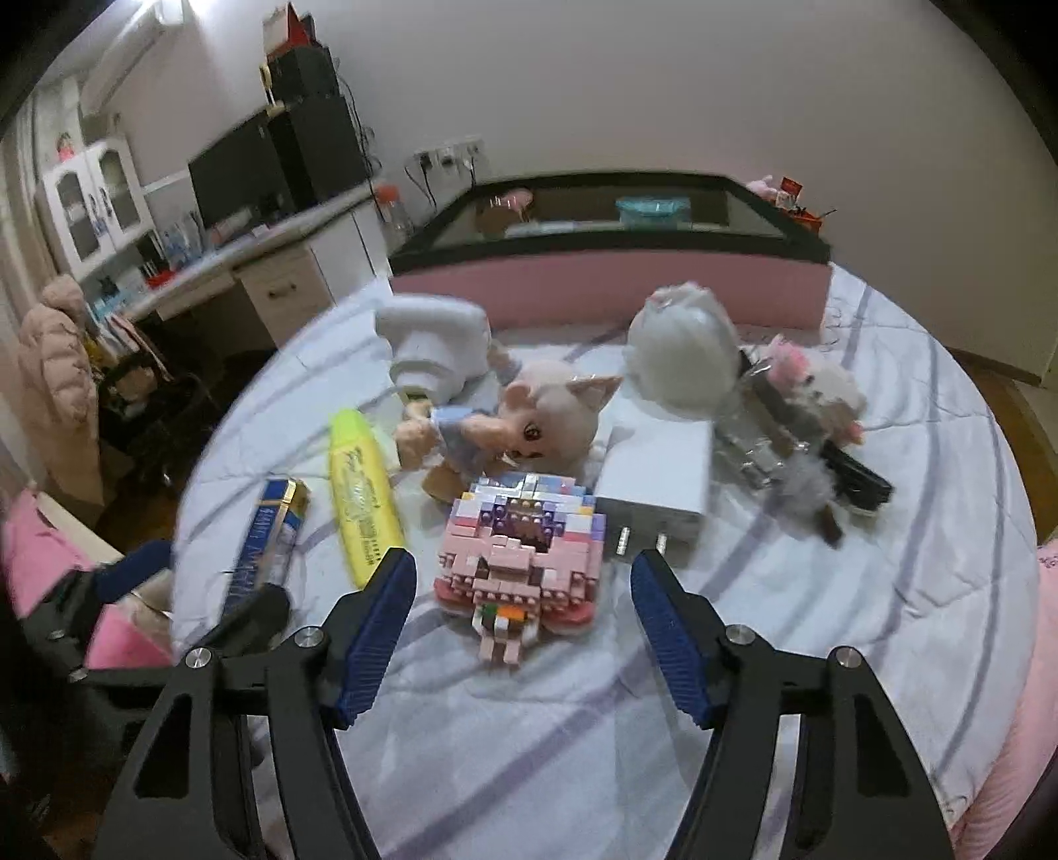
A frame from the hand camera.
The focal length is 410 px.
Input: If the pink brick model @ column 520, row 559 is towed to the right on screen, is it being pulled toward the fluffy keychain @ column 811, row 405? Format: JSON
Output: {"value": "yes"}
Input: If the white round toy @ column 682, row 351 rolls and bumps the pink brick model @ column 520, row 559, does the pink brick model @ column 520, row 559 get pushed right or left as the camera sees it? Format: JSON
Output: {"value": "left"}
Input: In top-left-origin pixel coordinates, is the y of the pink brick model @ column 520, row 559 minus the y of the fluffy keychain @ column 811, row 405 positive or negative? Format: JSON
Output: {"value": "positive"}
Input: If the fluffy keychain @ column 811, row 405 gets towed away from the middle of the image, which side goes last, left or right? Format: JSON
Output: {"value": "left"}
